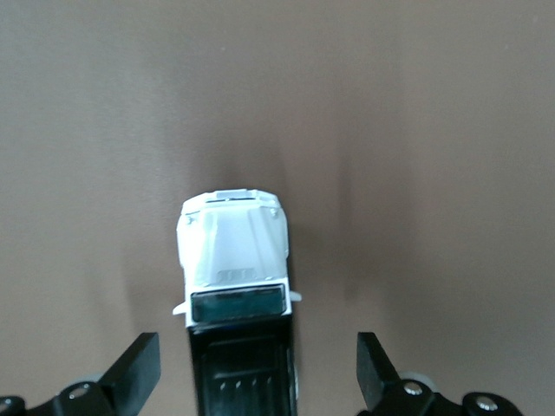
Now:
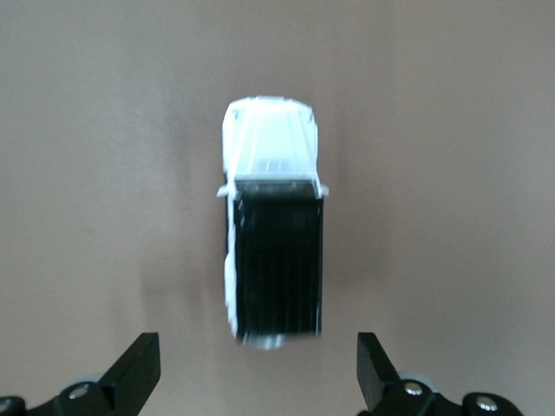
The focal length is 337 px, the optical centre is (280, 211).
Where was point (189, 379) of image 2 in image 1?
out of view
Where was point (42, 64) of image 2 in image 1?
out of view
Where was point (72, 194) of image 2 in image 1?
out of view
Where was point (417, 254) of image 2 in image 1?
out of view
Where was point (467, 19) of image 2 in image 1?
[472, 381]
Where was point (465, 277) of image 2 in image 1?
out of view
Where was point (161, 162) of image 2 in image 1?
out of view
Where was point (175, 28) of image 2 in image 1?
out of view
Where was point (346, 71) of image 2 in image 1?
out of view
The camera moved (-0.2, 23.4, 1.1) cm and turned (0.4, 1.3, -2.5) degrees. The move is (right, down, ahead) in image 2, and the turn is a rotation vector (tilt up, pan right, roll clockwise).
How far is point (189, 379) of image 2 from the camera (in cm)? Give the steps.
In image 1: out of view, so can't triangulate
Depth by eye ~ 20.6 cm
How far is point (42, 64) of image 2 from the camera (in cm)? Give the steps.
In image 1: out of view, so can't triangulate
Depth by eye ~ 17.4 cm
